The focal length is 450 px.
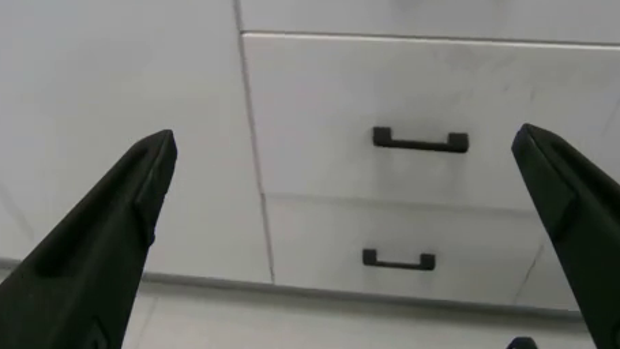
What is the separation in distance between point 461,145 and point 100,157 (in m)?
0.459

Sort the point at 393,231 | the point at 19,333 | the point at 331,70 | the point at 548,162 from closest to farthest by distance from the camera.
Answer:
the point at 19,333
the point at 548,162
the point at 331,70
the point at 393,231

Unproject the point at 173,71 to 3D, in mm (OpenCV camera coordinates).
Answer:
(-151, -113, 486)

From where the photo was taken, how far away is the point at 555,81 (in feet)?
1.418

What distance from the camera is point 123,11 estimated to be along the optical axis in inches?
17.58

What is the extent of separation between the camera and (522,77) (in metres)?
0.435

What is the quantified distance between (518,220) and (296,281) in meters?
0.351

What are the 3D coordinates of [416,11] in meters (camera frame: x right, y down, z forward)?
(0.099, -0.152, 0.408)

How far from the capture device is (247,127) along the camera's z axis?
523 millimetres

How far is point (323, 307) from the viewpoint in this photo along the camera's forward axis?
2.574ft

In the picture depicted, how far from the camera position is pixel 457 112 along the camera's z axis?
47.1cm

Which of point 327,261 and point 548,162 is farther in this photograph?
point 327,261

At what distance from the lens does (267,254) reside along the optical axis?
682 mm

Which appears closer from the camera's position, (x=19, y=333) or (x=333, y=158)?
(x=19, y=333)

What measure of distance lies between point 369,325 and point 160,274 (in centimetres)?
38.8

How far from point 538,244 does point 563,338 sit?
246 mm

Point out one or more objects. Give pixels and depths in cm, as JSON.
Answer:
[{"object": "drawer fronts", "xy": [454, 96], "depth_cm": 45.9}]

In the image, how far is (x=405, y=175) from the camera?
0.540m
